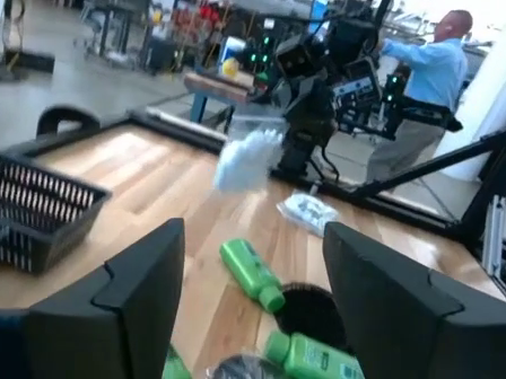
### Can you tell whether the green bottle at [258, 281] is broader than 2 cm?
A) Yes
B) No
A

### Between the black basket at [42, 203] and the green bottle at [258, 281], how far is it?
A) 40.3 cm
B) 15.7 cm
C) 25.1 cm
C

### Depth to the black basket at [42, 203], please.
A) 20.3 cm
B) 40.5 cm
B

